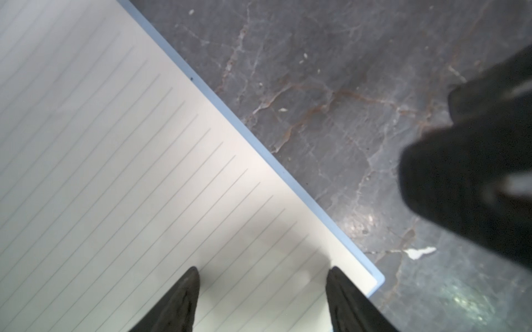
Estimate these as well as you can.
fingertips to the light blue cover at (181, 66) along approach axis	45 mm.
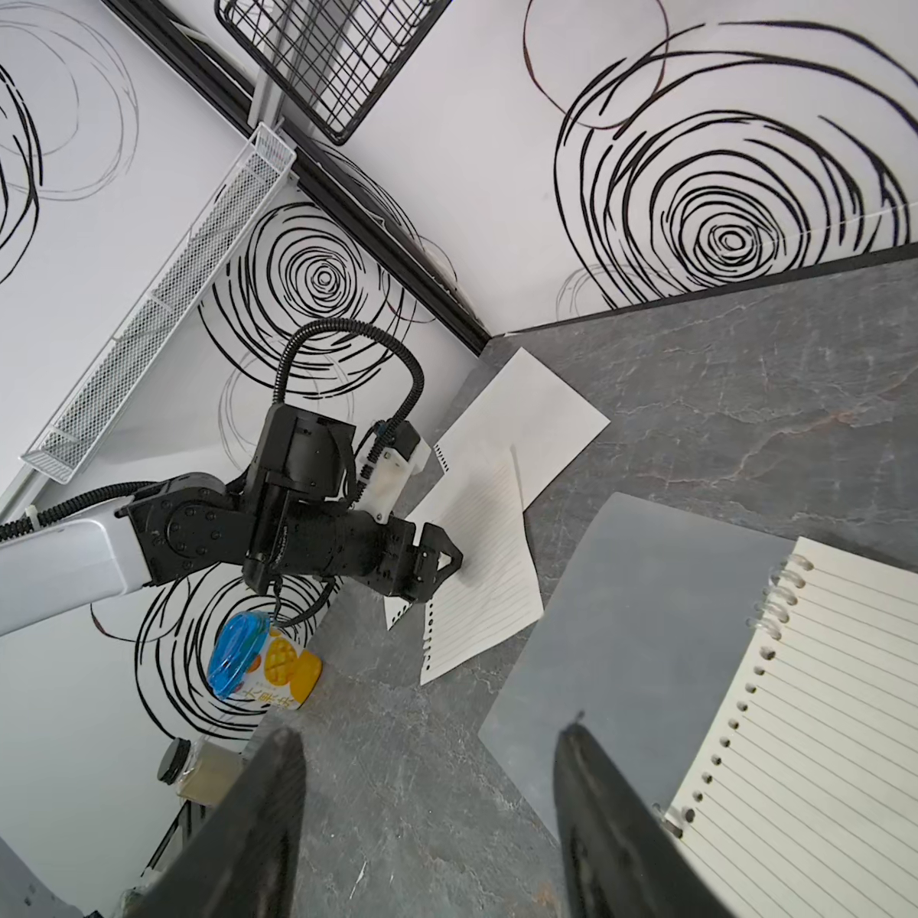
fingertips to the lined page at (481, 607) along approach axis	299 mm.
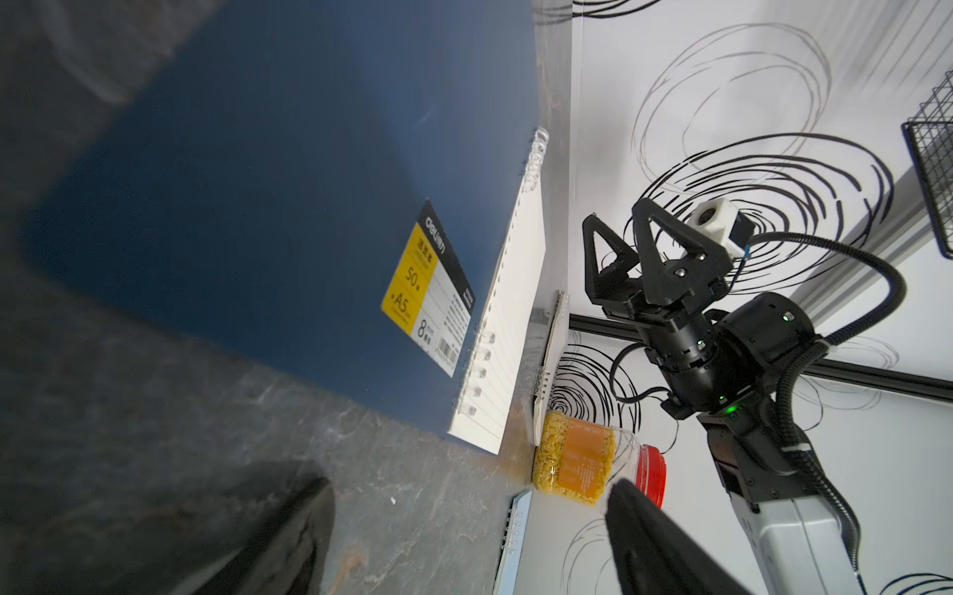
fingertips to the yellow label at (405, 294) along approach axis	43 mm.
